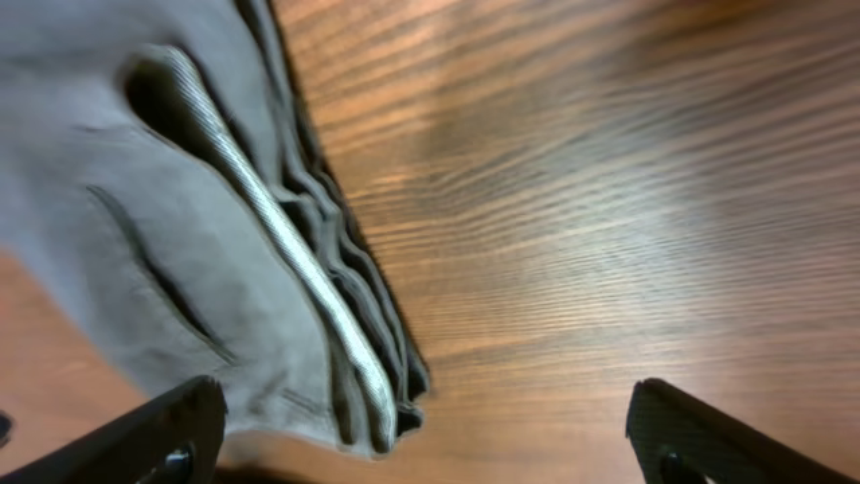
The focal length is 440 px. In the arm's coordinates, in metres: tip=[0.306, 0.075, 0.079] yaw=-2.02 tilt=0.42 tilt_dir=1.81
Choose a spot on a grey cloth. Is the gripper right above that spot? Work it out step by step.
Grey cloth: at (178, 223)
Where the gripper would land: (507, 185)
Offset right in the picture ≈ -0.162 m
Offset up in the picture ≈ -0.047 m
Picture right, in the arm's axes = (cos(yaw), sin(yaw)) = (cos(-2.02), sin(-2.02)) = (-0.434, -0.901)
Picture up, in the arm's axes = (-sin(yaw), cos(yaw)) = (0.901, -0.434)
Move = offset right × picture right + offset up × picture up = -0.162 × (-0.434, -0.901) + (-0.047) × (0.901, -0.434) = (0.028, 0.166) m
Goal = tip + move = (0.306, 0.075) + (0.028, 0.166) = (0.334, 0.241) m
Distance to move = √(0.028² + 0.166²) = 0.168 m
Lined up (within 0.02 m)? 0.168 ≥ 0.02, so no
